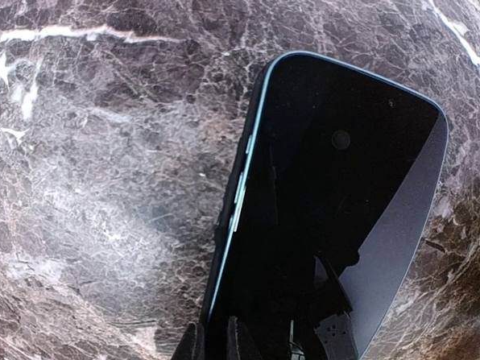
If the end effector travels 0.05 m straight along where it's pointed, does it stop short of the phone at (333, 177)? True or false?
false
what's the in-plane offset to the phone at (333, 177) from the tool tip's line
Round it.
right 0.04 m, up 0.05 m
